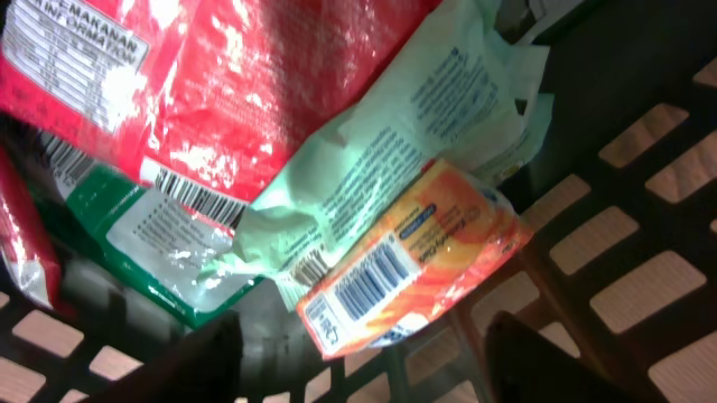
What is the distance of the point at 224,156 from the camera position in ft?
0.399

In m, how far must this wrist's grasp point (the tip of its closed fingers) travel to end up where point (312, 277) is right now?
0.035

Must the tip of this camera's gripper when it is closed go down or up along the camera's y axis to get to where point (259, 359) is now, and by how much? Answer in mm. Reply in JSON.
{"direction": "down", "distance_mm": 54}

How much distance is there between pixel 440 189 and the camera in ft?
0.353

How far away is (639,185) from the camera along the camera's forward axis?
12.3 centimetres

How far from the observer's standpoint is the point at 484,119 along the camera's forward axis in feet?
0.370

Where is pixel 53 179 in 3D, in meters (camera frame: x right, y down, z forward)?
(-0.130, -0.009, 0.151)

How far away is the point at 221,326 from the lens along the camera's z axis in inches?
3.48

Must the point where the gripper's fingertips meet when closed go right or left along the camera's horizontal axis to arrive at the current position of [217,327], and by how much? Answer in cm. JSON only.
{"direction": "left", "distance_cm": 3.3}

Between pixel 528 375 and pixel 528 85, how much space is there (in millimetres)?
93

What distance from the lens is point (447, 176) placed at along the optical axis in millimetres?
108

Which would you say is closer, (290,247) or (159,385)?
(159,385)

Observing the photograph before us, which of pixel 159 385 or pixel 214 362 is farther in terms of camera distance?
pixel 214 362

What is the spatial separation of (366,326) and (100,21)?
12.2cm

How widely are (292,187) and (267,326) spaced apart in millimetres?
112

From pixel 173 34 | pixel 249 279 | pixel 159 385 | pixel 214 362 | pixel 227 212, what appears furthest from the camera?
pixel 249 279

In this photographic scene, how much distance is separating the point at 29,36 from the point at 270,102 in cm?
7.3

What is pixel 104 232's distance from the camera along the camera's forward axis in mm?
162

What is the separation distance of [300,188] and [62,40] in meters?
0.084

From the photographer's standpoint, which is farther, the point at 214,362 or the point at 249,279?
the point at 249,279

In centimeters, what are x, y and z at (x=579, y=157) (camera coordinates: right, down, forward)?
(8.8, -1.8, 14.6)

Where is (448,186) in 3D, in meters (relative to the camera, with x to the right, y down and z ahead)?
(0.026, -0.005, 0.107)

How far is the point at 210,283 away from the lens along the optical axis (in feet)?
0.592

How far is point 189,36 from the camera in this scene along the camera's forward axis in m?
0.108

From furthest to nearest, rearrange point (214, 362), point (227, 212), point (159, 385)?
point (227, 212) → point (214, 362) → point (159, 385)

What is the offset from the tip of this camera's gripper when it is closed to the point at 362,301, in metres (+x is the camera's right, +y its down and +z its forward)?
(0.001, -0.002, 0.020)
